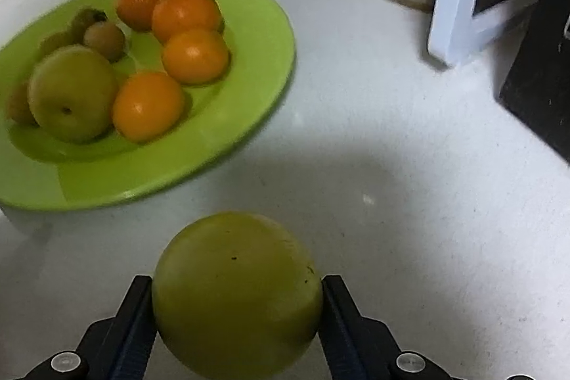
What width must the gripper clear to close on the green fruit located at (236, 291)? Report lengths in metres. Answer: approx. 0.043 m
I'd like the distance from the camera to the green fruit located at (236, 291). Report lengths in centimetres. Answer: approx. 9.2 cm
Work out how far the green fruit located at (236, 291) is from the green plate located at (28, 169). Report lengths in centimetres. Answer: approx. 15.5 cm
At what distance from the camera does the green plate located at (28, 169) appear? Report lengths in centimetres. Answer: approx. 19.6 cm
